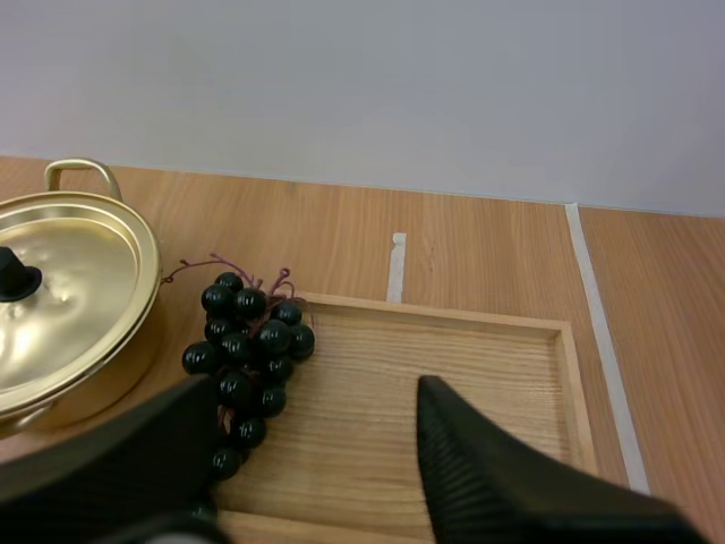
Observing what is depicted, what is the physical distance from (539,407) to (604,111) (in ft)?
0.77

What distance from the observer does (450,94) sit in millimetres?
348

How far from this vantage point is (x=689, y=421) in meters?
0.30

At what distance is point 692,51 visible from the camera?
0.30 m

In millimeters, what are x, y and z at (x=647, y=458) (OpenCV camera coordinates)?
(183, 118, 282)

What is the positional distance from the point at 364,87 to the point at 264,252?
0.16m

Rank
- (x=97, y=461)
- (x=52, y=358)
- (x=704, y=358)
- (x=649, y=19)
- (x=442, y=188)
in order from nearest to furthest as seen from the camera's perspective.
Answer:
1. (x=97, y=461)
2. (x=52, y=358)
3. (x=649, y=19)
4. (x=704, y=358)
5. (x=442, y=188)

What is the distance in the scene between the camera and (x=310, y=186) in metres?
0.43

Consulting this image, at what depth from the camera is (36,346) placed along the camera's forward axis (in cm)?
24.7

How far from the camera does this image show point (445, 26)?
306mm

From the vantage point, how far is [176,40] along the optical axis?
1.101 ft

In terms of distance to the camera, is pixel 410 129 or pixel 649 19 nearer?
pixel 649 19

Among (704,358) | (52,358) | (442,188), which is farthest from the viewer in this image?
(442,188)

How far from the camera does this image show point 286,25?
0.32 meters

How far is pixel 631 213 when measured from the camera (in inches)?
16.40

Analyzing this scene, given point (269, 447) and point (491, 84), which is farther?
point (491, 84)

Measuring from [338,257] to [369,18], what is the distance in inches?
7.22

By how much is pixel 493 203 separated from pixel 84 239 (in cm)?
34.3

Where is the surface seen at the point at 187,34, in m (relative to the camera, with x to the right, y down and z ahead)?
(-0.135, -0.184, 0.331)

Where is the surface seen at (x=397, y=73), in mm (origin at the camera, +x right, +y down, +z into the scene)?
(25, -157, 338)

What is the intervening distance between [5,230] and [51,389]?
0.14 metres

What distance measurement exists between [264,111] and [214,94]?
1.70 inches
